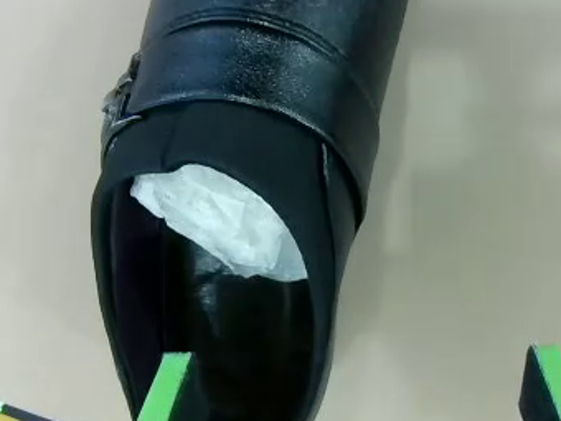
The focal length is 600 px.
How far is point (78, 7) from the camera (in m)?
0.223
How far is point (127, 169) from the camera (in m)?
0.139
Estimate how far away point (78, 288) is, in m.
0.254
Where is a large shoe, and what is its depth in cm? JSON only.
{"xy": [253, 81], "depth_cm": 13.8}
